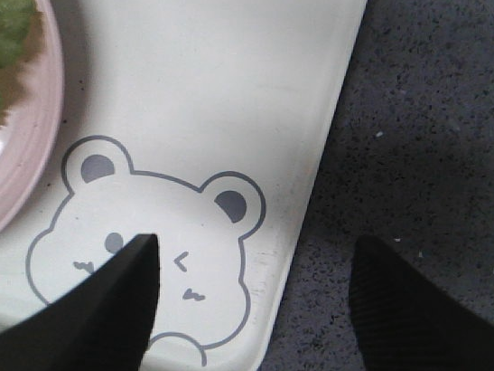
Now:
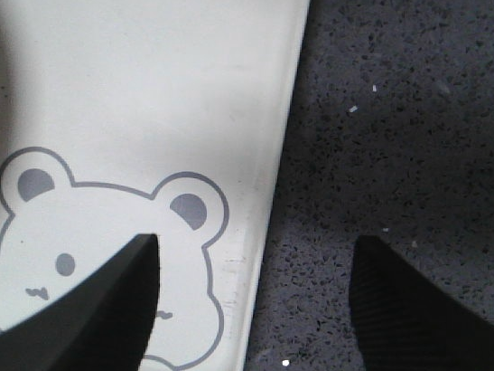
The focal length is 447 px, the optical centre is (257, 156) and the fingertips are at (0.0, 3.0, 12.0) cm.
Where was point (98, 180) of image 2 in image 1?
[155, 171]
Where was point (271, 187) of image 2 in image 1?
[306, 193]
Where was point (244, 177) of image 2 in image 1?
[282, 182]
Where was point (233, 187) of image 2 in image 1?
[271, 189]
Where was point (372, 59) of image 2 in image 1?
[398, 94]
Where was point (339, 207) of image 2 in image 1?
[360, 216]
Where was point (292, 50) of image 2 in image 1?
[335, 79]
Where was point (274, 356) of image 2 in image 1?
[290, 344]
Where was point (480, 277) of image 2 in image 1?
[473, 288]
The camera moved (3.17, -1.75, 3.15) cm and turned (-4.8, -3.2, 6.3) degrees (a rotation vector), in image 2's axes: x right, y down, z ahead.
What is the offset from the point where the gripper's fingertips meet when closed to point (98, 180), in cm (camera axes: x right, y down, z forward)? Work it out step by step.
In image 1: (155, 171)
Lens distortion: small
With the camera's turn undone = (155, 171) rotated by (4.8, 3.2, -6.3) degrees = (181, 143)
Shift in x = 181 - 98 = 83 px
Pixels from centre = 181 - 257 = -76 px
Depth = (focal length * move right - pixels from centre * move ahead) / shift = (447 * 3.17 - (-76) * 3.15) / 83 = (1416.99 - (-239.4)) / 83 = 1656.39 / 83 = 20.0 cm
Right of the camera = (x - centre x) * depth / focal length = (98 - 257) * 20.0 / 447 = -7.1 cm
Down from the camera = (y - centre y) * depth / focal length = (180 - 156) * 20.0 / 447 = 1.1 cm
Offset = (right, down, depth) - fingertips = (-7.1, 1.1, 20.0) - (0.0, 3.0, 12.0) = (-7.1, -1.9, 8.0) cm
If I closed now, would that point be between the fingertips? no
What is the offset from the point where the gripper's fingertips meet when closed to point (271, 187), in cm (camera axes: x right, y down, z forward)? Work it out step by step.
In image 1: (306, 193)
Lens distortion: small
With the camera's turn undone = (306, 193) rotated by (4.8, 3.2, -6.3) degrees = (333, 149)
Shift in x = 333 - 271 = 62 px
Pixels from centre = 333 - 257 = 76 px
Depth = (focal length * move right - pixels from centre * move ahead) / shift = (447 * 3.17 - 76 * 3.15) / 62 = (1416.99 - 239.4) / 62 = 1177.59 / 62 = 19.0 cm
Right of the camera = (x - centre x) * depth / focal length = (271 - 257) * 19.0 / 447 = 0.6 cm
Down from the camera = (y - centre y) * depth / focal length = (187 - 156) * 19.0 / 447 = 1.3 cm
Offset = (right, down, depth) - fingertips = (0.6, 1.3, 19.0) - (0.0, 3.0, 12.0) = (0.6, -1.7, 7.0) cm
If I closed now, would that point be between the fingertips? no
